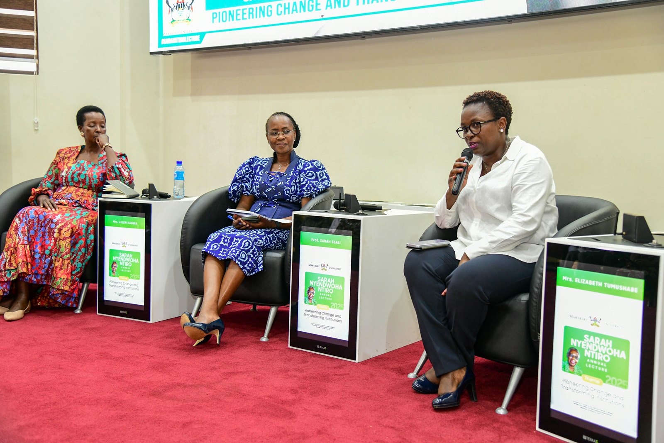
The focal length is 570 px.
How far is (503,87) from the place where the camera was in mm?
3219

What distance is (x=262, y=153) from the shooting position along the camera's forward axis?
4.27 meters

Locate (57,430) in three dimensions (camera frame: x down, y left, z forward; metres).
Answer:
(0.67, 0.88, 1.83)

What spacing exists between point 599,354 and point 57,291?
2973 millimetres

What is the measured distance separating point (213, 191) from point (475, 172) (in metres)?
1.61

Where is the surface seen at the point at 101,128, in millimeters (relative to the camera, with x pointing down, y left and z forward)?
(-606, 1513, 3760)

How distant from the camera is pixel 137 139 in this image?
4801mm

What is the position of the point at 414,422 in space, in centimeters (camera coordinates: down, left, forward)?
(69, -28, 198)

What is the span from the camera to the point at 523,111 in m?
3.16

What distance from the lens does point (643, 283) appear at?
5.46 feet

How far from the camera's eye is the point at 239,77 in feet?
14.2

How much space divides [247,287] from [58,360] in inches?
36.3

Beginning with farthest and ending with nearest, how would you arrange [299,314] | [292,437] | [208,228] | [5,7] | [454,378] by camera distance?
1. [5,7]
2. [208,228]
3. [299,314]
4. [454,378]
5. [292,437]

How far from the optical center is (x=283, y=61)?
13.4 feet

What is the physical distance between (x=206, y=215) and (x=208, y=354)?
0.89 m

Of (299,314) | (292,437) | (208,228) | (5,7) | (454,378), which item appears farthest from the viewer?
(5,7)

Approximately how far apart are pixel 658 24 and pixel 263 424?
8.43 ft

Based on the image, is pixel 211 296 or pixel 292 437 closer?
pixel 292 437

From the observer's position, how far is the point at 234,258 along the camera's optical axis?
9.36ft

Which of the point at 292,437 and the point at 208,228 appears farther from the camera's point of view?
the point at 208,228

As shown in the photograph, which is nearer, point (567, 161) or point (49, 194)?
point (567, 161)

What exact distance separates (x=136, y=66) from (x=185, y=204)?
1906mm

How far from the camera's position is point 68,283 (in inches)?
133
